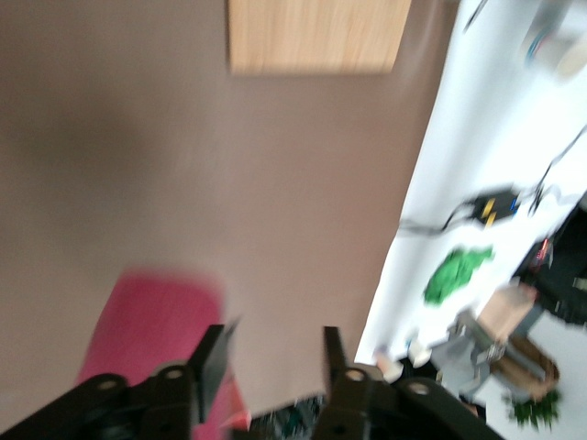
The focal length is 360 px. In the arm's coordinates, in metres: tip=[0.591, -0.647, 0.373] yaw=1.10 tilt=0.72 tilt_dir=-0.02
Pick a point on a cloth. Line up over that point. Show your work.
Cloth: at (146, 330)
Spot straight below the gripper: (172, 85)
Error right in the picture ≈ -0.071 m
Error up in the picture ≈ -0.073 m
Picture right, in the arm's axes = (cos(yaw), sin(yaw)) = (cos(1.10), sin(1.10)) = (0.454, 0.891)
Picture up, in the arm's axes = (-sin(yaw), cos(yaw)) = (-0.891, 0.454)
Move = error right · picture right + error up · picture up = -0.071 · (0.454, 0.891) + (-0.073) · (-0.891, 0.454) = (0.033, -0.096) m
Goal = tip + move = (0.591, -0.647) + (0.033, -0.096) = (0.624, -0.743) m
Length of the move = √(0.033² + (-0.096)²) = 0.102 m
Lined up already (within 0.02 m)? 0.102 ≥ 0.02, so no
